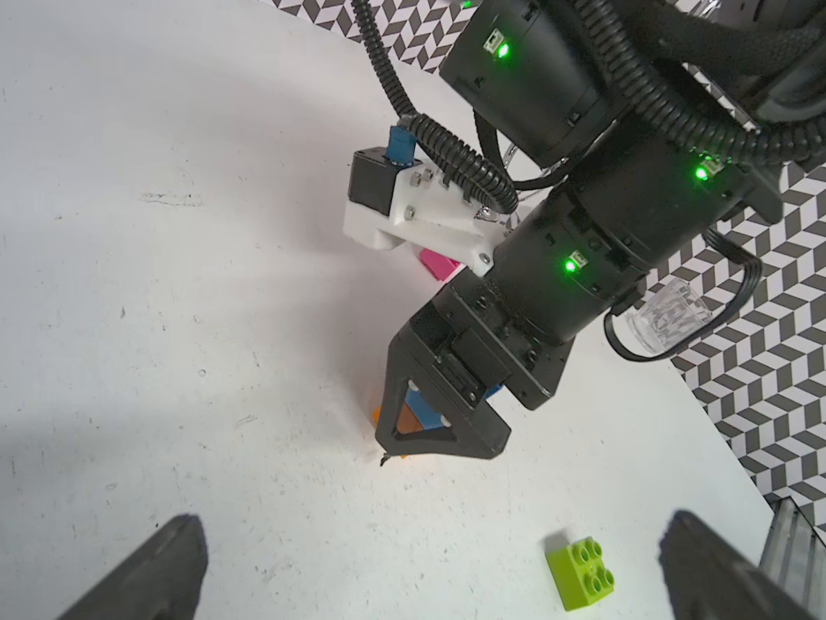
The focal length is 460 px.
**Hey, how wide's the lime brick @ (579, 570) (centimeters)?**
3.6 centimeters

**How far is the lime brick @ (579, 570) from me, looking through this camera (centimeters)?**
29.6 centimeters

